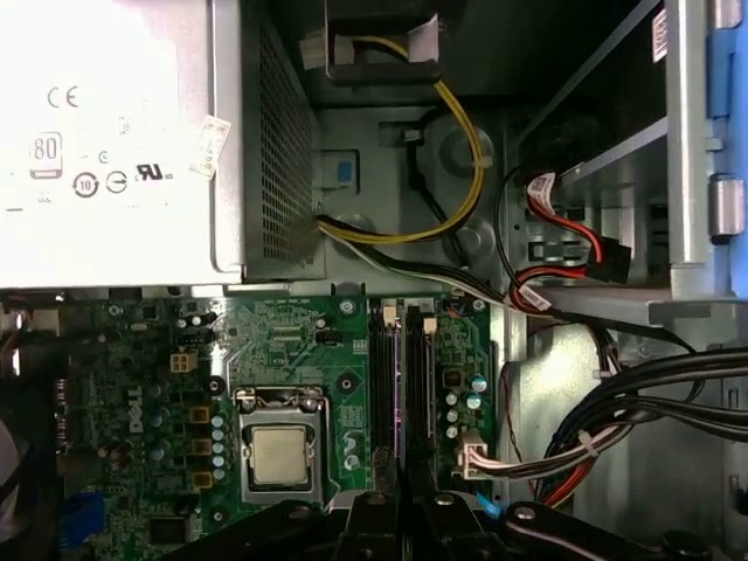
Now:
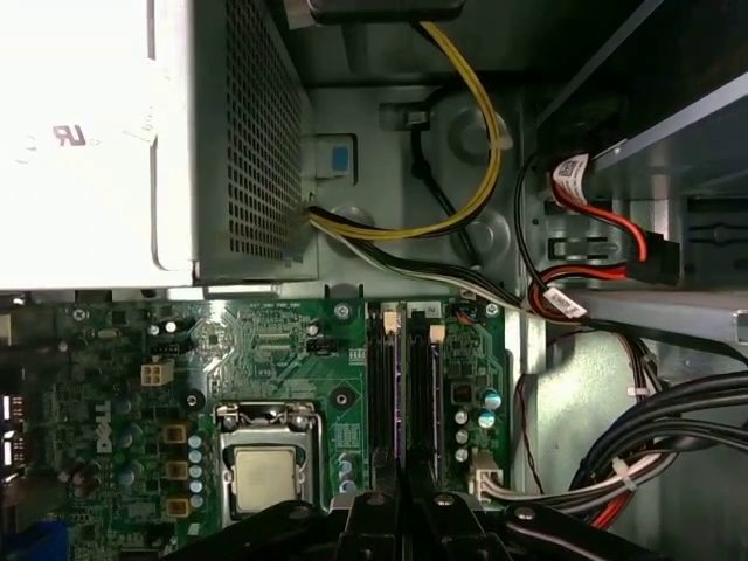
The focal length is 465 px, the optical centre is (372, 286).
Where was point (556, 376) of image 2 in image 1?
[537, 364]
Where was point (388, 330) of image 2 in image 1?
[387, 323]
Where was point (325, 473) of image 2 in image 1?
[332, 449]
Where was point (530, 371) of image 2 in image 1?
[512, 359]
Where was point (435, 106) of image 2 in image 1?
[428, 125]
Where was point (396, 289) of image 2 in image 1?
[395, 287]
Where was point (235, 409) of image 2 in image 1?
[252, 393]
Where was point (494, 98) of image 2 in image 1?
[482, 119]
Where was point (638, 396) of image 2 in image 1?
[602, 378]
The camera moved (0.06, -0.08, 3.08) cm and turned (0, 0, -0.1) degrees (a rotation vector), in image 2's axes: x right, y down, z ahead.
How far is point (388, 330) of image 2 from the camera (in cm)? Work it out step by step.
Match in image 1: (387, 323)
Lens distortion: small
Without the rotation = (387, 323) rotated by (0, 0, 0.1) degrees = (387, 323)
Disparity in y = 323 - 330 = -7 px, too small to triangulate
Depth ≈ 21.3 cm
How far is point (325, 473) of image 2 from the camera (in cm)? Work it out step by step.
Match in image 1: (332, 449)
Lens distortion: small
Without the rotation = (332, 449) rotated by (0, 0, 0.1) degrees = (332, 449)
Disparity in y = 449 - 473 = -24 px
Pixels from centre = 449 - 286 = 163 px
Depth = (focal length · move down - pixels from centre · move ahead) / disparity = (465 · (-0.08) - 163 · 3.08) / (-24) = (-37.2 - 502.04) / (-24) = -539.24 / (-24) = 22.5 cm
